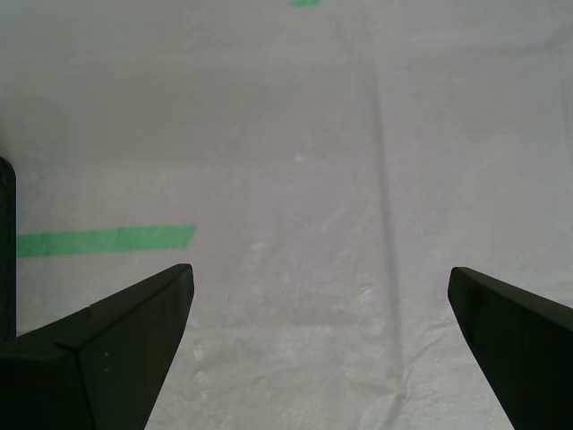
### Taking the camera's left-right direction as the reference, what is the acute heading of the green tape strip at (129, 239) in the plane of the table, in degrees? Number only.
3

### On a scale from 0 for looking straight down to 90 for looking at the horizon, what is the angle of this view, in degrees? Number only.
7

